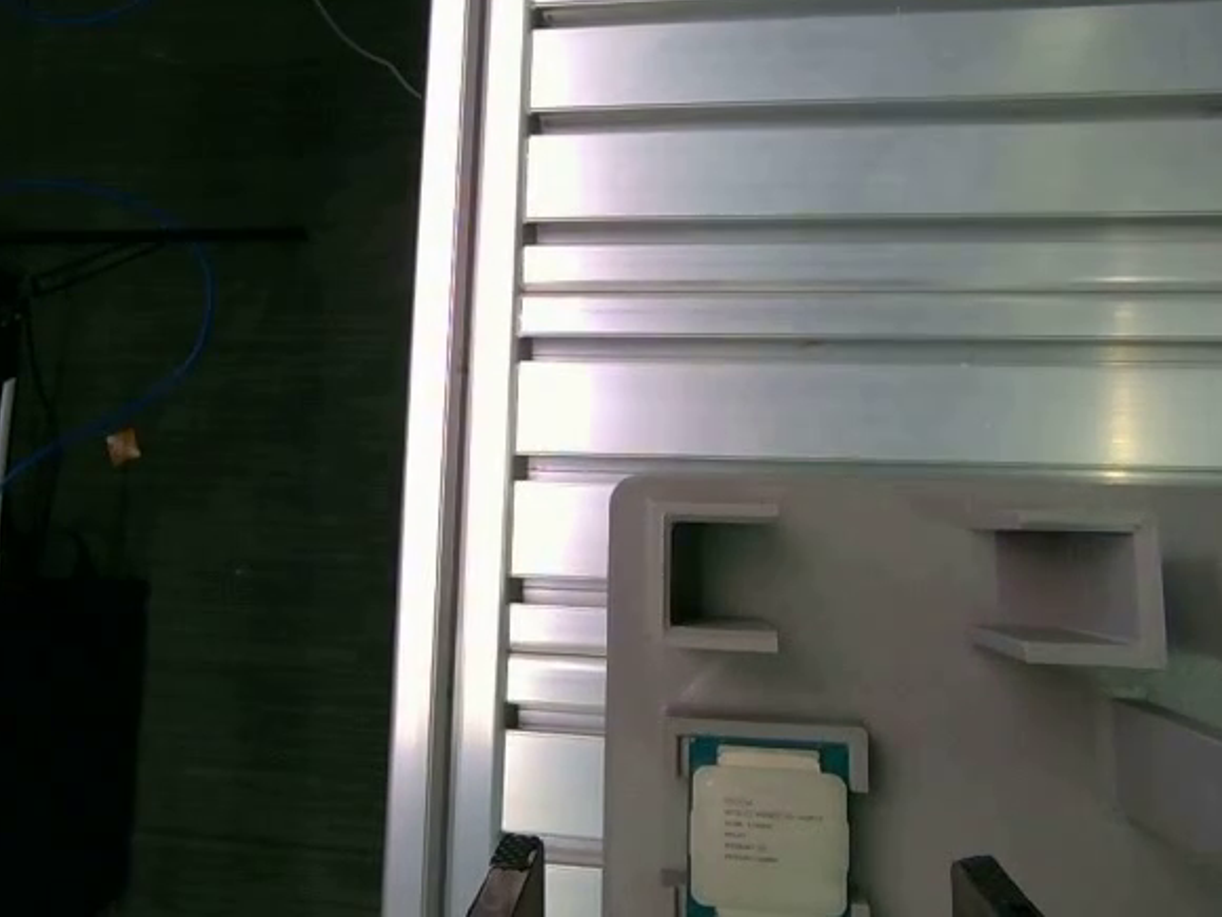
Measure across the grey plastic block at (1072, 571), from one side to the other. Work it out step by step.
Actual size: about 4.1 cm
Opposite edges: (1069, 665), (1075, 514)
Size in pixels = sqrt((1075 - 1069)^2 + (665 - 514)^2) = 151 px
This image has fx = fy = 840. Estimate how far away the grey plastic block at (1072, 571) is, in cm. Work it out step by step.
Depth = focal length * actual size / size in pixels = 840 * 4.1 / 151 = 22.8 cm
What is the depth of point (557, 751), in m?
0.260
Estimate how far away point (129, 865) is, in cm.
110.4
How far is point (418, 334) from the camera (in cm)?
27.8
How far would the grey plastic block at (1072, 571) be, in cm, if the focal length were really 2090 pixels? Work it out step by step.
Depth = focal length * actual size / size in pixels = 2090 * 4.1 / 151 = 56.7 cm
